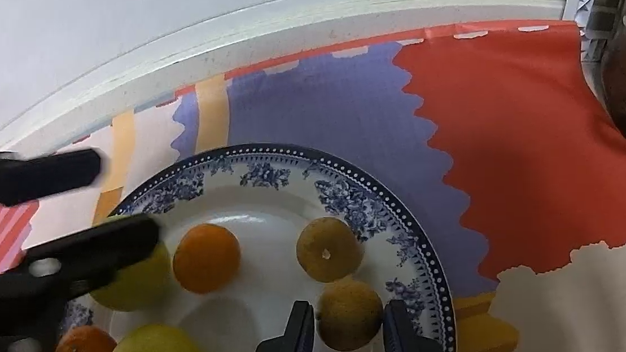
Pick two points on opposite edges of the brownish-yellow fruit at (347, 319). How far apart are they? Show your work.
Physical size ≈ 2.6 cm
Edge pixels: (337, 350), (360, 281)
Apparent size = sqrt((360 - 337)^2 + (350 - 281)^2) = 73 px
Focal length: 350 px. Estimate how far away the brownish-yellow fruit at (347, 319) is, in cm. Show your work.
Depth = focal length * physical size / apparent size = 350 * 2.6 / 73 = 12.5 cm
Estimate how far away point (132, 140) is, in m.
0.239
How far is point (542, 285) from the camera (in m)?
0.148
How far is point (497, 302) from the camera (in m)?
0.148
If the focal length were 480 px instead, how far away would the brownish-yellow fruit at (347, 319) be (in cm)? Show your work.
Depth = focal length * physical size / apparent size = 480 * 2.6 / 73 = 17.1 cm
